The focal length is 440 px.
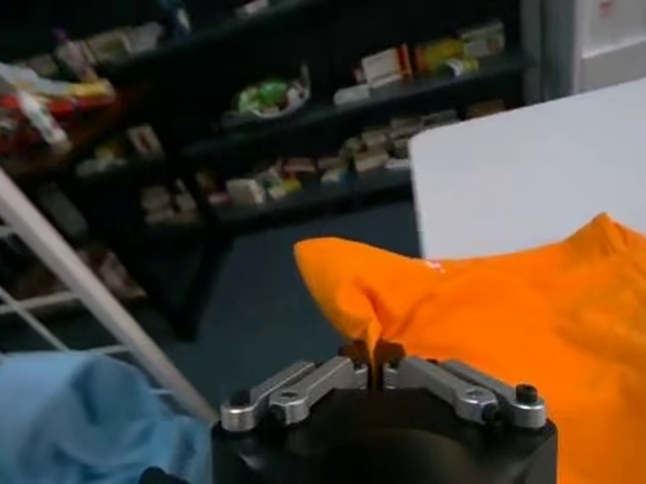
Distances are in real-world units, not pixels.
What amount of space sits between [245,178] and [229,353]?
2.592 ft

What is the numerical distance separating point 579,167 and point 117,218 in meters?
2.25

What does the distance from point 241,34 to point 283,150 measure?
0.50 m

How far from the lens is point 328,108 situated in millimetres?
1622

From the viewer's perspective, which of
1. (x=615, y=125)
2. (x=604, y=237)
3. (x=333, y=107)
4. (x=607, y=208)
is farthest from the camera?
(x=333, y=107)

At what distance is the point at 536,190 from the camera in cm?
41.7

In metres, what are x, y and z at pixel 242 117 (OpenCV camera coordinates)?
(-0.301, -0.468, 1.662)

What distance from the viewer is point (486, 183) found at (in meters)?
0.45

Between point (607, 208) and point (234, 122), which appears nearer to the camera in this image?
point (607, 208)

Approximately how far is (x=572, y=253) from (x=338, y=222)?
1.54m

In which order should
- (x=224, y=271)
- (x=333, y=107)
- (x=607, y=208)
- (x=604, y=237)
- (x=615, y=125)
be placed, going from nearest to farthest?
(x=604, y=237), (x=607, y=208), (x=615, y=125), (x=333, y=107), (x=224, y=271)

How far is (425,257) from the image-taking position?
0.40 m

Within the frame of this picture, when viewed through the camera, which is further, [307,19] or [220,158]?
[220,158]

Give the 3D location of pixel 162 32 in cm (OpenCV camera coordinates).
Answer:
(-58.1, -76.1, 161.1)

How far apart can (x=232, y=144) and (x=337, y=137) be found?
486 mm

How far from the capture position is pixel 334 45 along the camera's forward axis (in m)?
1.67

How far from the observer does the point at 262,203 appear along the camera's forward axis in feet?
6.38

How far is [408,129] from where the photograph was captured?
1773 mm

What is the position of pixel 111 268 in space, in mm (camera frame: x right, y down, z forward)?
(-866, 111, 1817)

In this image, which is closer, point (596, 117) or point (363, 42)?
point (596, 117)

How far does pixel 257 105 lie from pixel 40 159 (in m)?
0.74

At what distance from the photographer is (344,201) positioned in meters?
1.96

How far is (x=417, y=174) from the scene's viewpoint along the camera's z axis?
50.6 centimetres
